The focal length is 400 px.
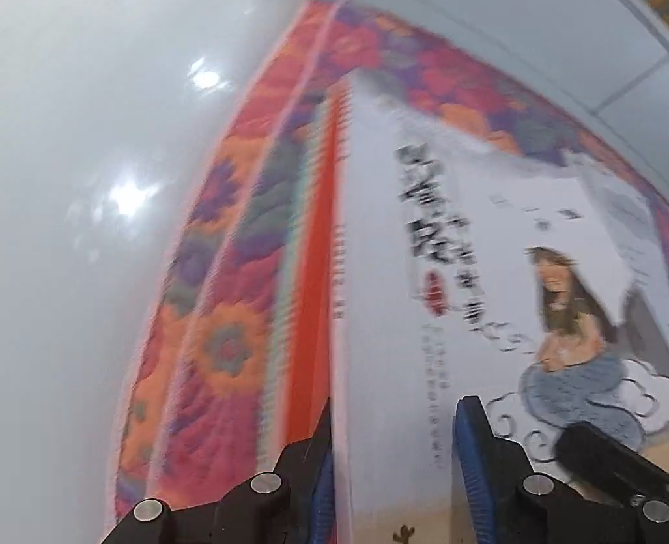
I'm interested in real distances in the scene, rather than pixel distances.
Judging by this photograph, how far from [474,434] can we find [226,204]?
0.553 feet

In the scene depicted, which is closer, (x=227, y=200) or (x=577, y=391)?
(x=577, y=391)

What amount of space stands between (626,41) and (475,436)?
1.802 feet

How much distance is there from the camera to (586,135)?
16.33 inches

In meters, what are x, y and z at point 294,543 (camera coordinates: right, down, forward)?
(-0.010, 0.052, 0.065)

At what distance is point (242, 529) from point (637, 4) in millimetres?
589

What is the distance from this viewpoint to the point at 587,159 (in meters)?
0.364

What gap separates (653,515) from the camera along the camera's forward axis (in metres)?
0.049

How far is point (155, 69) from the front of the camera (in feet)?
0.771

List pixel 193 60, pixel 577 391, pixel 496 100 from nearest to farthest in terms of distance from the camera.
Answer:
pixel 577 391 → pixel 193 60 → pixel 496 100

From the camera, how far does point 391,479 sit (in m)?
0.108

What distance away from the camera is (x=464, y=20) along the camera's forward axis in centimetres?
41.4

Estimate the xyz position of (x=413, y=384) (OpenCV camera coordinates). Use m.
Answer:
(0.026, 0.038, 0.128)

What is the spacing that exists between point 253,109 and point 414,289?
0.545ft

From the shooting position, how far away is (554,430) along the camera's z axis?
0.131m

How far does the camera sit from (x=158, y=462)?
0.149m

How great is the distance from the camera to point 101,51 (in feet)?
0.749

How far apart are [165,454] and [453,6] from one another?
52.0 cm

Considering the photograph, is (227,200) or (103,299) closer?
(103,299)

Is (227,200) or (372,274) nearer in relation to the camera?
(372,274)

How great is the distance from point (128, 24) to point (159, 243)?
0.680 ft

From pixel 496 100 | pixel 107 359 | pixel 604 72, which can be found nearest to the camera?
pixel 107 359

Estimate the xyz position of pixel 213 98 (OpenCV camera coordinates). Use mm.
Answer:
(-82, -113, 237)
